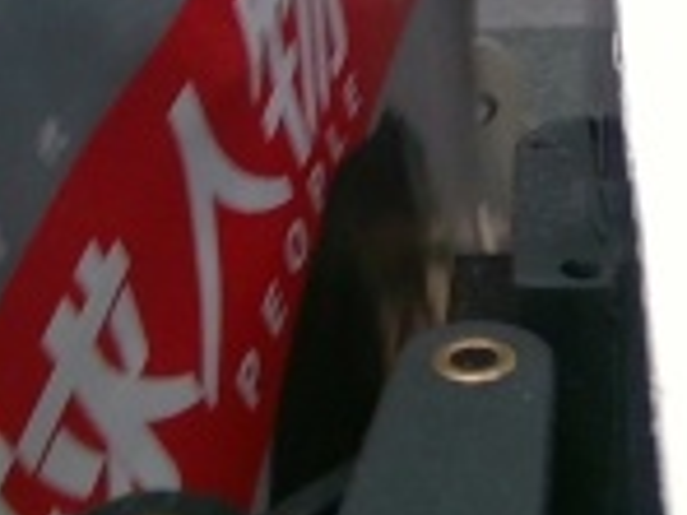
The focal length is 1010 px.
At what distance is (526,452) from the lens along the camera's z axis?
6.5 cm

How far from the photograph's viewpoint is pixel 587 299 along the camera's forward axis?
79 millimetres

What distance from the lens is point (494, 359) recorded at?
75 mm

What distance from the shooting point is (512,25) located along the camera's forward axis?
1567 mm
